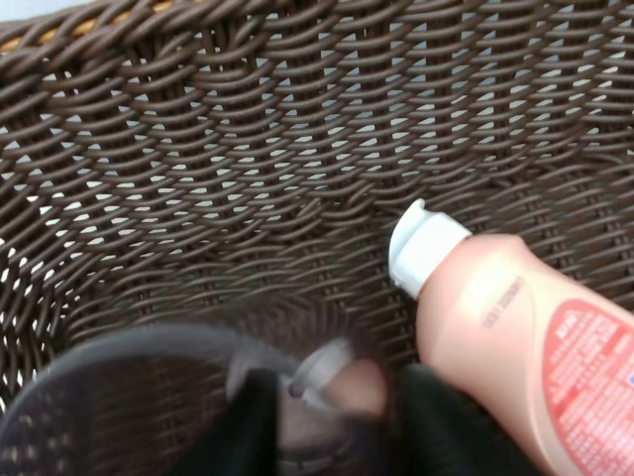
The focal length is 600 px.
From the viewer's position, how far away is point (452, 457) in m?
0.094

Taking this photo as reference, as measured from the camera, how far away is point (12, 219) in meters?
0.223

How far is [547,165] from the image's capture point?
0.278 m

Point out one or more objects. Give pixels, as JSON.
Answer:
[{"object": "blurred translucent cup", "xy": [327, 381]}, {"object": "pink white-capped bottle", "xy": [525, 338]}]
